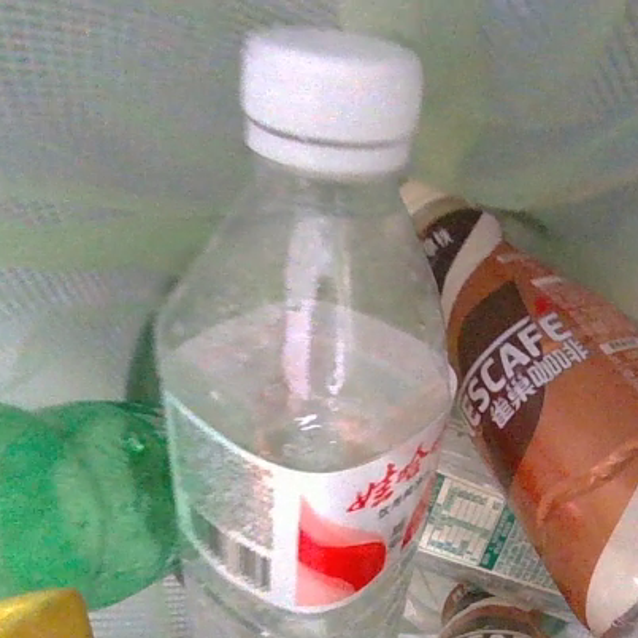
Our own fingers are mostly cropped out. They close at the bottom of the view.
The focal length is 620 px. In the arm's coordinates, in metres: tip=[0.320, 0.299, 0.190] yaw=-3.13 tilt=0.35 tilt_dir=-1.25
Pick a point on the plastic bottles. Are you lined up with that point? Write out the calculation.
Plastic bottles: pixel (302, 461)
Going straight down, the gripper lands at: (420, 503)
Offset right in the picture: about -0.023 m
Offset up in the picture: about 0.016 m
Picture right, in the arm's axes = (cos(yaw), sin(yaw)) = (cos(-3.13), sin(-3.13)) = (-1.000, -0.012)
Picture up, in the arm's axes = (-sin(yaw), cos(yaw)) = (0.012, -1.000)
Move = offset right * picture right + offset up * picture up = -0.023 * (-1.000, -0.012) + 0.016 * (0.012, -1.000) = (0.023, -0.016) m
Target = tip + move = (0.320, 0.299) + (0.023, -0.016) = (0.343, 0.283) m
Distance to move = sqrt(0.023^2 + (-0.016)^2) = 0.028 m
Lined up (within 0.02 m)? 0.028 >= 0.02, so no
